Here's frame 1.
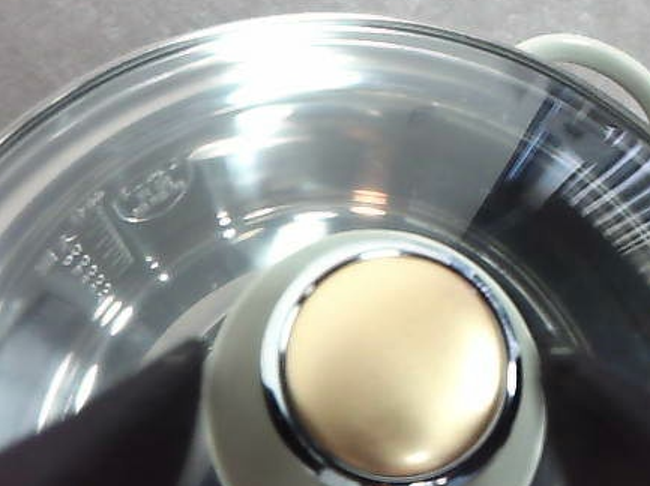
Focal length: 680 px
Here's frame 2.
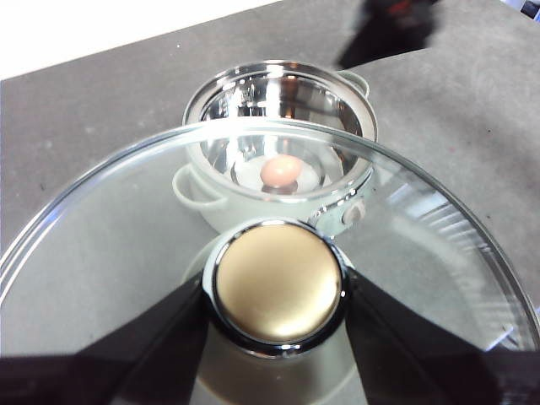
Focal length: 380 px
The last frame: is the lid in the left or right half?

left

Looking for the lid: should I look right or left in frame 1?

left

